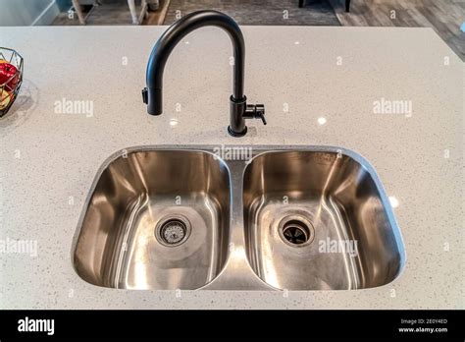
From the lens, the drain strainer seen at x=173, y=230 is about 4 ft away.
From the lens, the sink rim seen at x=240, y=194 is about 4 ft away.
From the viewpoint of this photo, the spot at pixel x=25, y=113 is 4 ft away.
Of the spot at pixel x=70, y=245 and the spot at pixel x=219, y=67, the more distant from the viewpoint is the spot at pixel x=219, y=67.
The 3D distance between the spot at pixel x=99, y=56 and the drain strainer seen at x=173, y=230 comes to 2 ft.
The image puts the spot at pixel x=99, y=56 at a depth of 5 ft.
